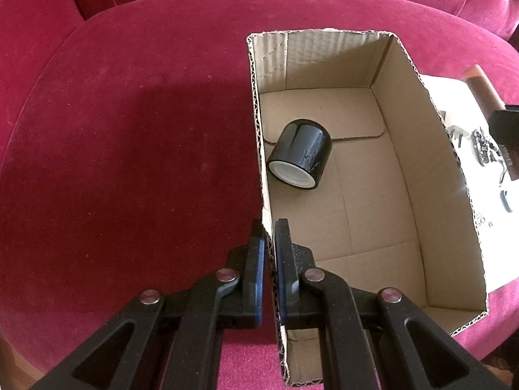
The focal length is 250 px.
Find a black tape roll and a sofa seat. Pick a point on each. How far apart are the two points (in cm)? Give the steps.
Black tape roll: pixel (300, 155), depth ≈ 15.4 cm
Sofa seat: pixel (132, 134), depth ≈ 19.4 cm
Offset in the image plane ≈ 14.4 cm
Depth offset = 19.4 - 15.4 = 4.0 cm
Total distance = √(offset in the image plane² + depth offset²) = √(14.4² + 4.0²) = 14.9 cm
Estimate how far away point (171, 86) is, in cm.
21.8
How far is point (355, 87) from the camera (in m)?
0.218
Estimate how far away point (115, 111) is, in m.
0.205
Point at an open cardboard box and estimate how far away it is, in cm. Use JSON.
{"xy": [448, 174], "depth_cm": 12.5}
